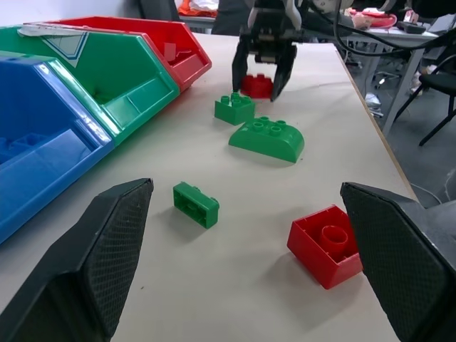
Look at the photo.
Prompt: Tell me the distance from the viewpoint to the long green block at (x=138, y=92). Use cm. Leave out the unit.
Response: 24

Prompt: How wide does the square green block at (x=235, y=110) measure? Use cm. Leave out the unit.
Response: 4

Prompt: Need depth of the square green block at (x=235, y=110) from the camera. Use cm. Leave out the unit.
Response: 29

